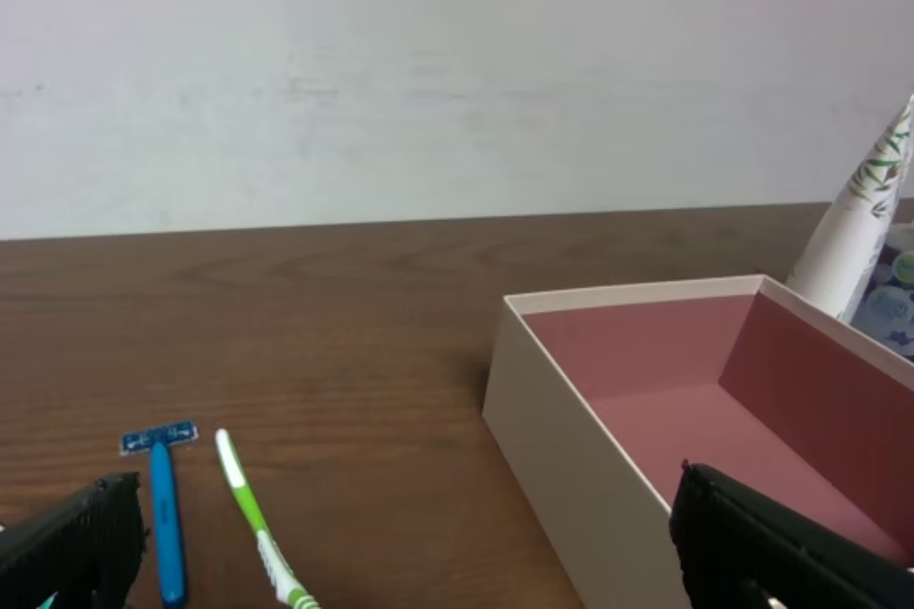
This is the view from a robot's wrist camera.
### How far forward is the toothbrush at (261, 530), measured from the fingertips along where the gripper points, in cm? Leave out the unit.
12.5

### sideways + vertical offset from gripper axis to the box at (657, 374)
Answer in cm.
right 18.2, down 14.4

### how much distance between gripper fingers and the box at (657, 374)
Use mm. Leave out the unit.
344

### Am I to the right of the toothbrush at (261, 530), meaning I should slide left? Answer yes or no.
yes

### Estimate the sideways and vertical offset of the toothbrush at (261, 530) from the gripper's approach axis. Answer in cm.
left 6.6, down 15.0

